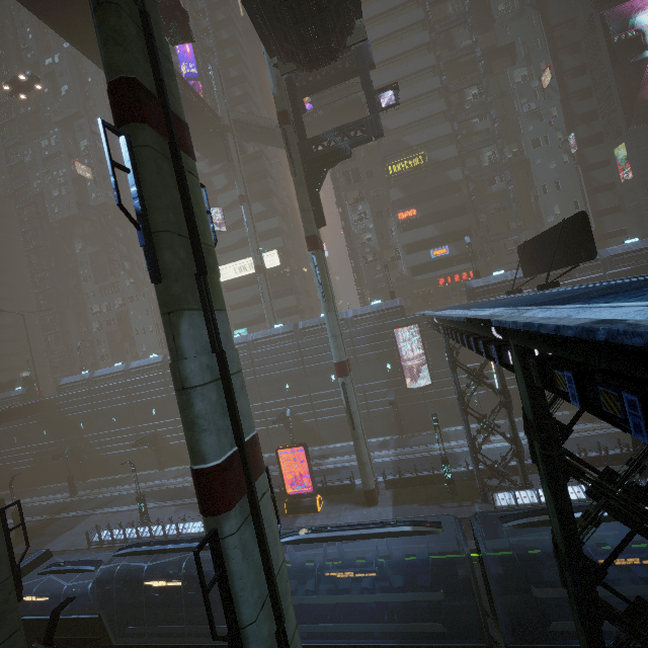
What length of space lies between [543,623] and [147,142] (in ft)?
60.9

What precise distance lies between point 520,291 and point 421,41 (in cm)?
4084

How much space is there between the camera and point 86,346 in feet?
200

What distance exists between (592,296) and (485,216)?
42.8m

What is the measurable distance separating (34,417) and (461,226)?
63.4 metres

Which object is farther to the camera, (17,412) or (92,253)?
(92,253)

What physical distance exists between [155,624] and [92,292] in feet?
199

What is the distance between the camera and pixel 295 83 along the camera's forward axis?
24.5m

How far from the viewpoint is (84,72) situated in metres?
58.5

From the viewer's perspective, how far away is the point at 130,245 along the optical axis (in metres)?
57.7

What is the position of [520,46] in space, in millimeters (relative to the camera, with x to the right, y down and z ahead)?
(24901, -35144, 40969)

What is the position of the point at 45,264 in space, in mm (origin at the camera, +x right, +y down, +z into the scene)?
(-50688, -10763, 58875)

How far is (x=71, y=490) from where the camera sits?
38.2 m

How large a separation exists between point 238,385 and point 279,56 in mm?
20830

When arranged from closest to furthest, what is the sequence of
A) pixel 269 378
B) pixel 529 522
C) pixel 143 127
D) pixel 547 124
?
pixel 143 127
pixel 529 522
pixel 269 378
pixel 547 124

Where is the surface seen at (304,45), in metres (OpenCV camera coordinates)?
(-1.09, -15.34, 17.81)

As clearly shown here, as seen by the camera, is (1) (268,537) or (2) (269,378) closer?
(1) (268,537)

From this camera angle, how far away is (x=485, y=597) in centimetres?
1493

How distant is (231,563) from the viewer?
7.19 m

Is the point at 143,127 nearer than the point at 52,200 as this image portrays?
Yes

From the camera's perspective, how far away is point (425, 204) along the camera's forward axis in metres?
41.8

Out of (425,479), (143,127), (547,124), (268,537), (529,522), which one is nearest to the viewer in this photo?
(143,127)

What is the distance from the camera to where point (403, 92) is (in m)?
42.0
